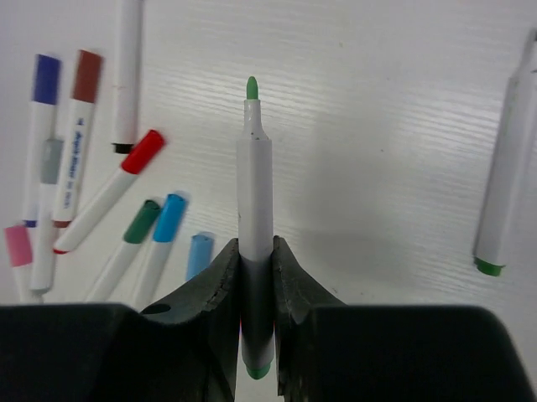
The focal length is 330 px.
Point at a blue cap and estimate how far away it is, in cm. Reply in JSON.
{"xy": [47, 66], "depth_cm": 21.1}
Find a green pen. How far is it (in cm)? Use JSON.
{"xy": [122, 259], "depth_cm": 22.0}
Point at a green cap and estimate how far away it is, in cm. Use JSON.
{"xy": [146, 217], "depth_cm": 20.7}
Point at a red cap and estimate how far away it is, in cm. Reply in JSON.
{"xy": [153, 141], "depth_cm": 19.7}
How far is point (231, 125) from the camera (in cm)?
18.6
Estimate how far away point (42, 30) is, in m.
0.21
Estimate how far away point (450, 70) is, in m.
0.15
